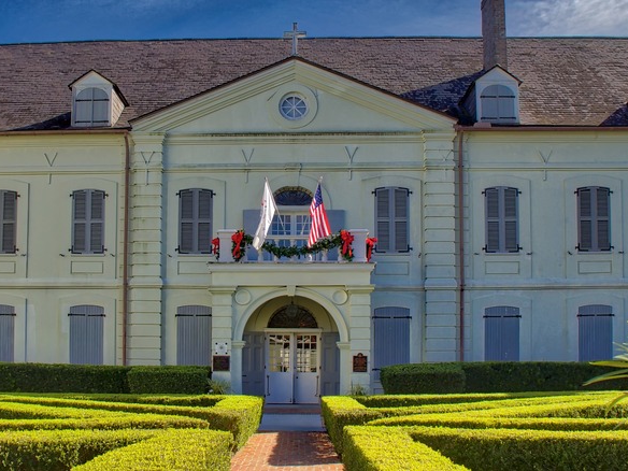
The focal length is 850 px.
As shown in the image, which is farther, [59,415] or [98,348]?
[98,348]

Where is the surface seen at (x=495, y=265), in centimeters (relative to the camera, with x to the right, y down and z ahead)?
(509, 83, 2423)

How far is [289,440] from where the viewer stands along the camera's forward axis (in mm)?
17700

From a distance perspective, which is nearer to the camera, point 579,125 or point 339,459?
point 339,459

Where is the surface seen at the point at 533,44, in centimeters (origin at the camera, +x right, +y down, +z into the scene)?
(740, -644, 2910)

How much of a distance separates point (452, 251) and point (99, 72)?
12319 mm

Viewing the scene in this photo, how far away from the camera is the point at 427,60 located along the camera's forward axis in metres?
28.1

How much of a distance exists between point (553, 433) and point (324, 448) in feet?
17.5

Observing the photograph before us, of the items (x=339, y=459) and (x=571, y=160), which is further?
(x=571, y=160)

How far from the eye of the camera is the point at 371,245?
73.4 ft

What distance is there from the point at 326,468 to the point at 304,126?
1194cm

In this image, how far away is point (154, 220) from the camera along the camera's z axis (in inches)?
939

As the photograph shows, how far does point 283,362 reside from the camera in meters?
24.7

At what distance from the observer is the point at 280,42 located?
29290 millimetres

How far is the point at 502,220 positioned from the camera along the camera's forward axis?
79.7 feet

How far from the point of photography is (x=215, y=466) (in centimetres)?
1173

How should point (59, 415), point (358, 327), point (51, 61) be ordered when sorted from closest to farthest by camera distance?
point (59, 415) → point (358, 327) → point (51, 61)

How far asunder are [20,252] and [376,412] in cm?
1307

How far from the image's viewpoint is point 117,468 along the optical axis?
32.4 ft

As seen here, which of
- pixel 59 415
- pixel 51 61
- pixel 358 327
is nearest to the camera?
pixel 59 415

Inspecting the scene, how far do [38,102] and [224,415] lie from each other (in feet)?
48.6

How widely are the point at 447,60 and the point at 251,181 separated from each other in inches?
333

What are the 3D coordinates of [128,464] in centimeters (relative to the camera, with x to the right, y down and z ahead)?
(-223, 275, 1014)
